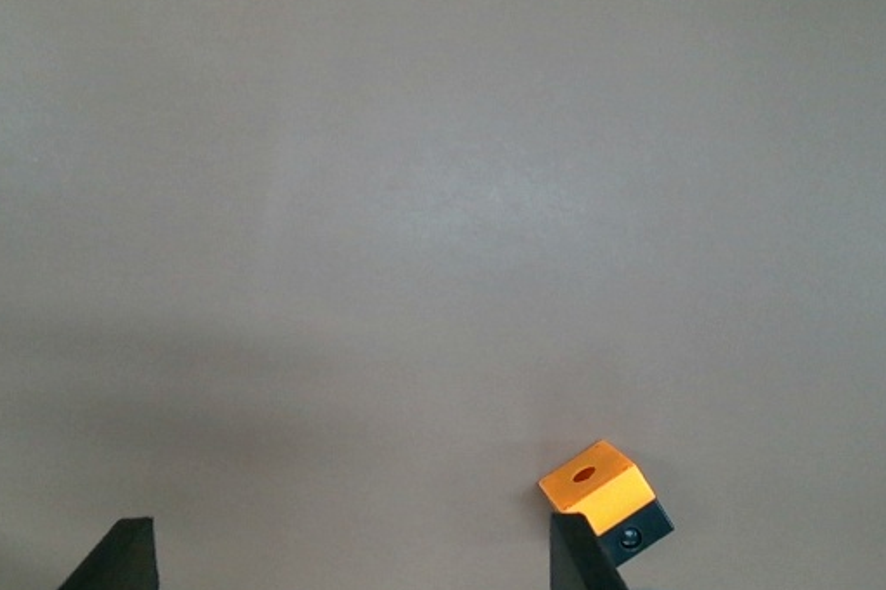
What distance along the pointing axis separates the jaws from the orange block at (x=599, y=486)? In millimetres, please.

359

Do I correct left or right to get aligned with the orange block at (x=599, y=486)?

right

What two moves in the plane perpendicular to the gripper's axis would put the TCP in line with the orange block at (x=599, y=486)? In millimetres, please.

right: 176, down: 148

